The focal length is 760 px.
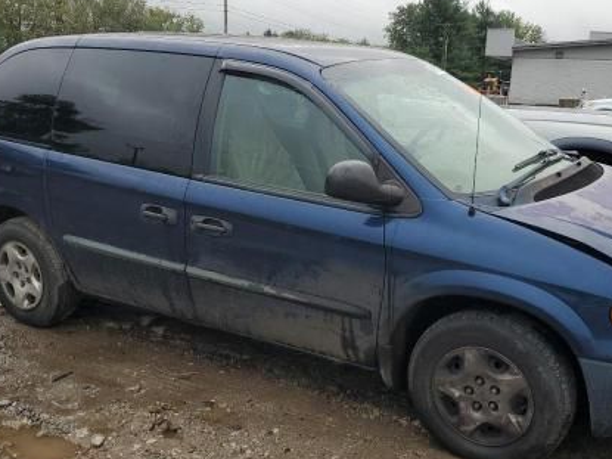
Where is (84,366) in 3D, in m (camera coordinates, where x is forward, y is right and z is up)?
(4.35, -1.25, -0.78)

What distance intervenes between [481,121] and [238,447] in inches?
84.8

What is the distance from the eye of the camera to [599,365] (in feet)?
9.69

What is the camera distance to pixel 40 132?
15.1ft

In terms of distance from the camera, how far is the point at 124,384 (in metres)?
4.13

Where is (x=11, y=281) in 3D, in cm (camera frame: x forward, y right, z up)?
(489, -187, -33)

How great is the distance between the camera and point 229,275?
3833 mm

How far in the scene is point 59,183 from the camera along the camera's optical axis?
14.5 feet

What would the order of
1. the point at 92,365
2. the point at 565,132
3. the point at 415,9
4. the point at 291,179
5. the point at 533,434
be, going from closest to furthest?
the point at 533,434
the point at 291,179
the point at 92,365
the point at 565,132
the point at 415,9

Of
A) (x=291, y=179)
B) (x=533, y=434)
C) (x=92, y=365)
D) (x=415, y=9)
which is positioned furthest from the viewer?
(x=415, y=9)

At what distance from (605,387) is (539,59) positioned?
127ft

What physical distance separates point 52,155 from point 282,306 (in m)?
1.74

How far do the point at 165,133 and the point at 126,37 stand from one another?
809 mm

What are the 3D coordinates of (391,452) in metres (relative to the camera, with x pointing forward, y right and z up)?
(3.42, 0.39, -1.01)

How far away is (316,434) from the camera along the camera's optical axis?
11.7ft

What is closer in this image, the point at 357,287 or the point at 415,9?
the point at 357,287

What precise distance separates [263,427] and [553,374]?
1.40 meters

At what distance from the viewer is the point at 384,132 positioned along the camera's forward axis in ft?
11.6

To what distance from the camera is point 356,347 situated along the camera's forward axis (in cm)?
356

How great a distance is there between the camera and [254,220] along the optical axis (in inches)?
145

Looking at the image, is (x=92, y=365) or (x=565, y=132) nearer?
(x=92, y=365)

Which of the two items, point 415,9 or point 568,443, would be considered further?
point 415,9

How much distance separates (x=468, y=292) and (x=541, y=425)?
2.04 feet
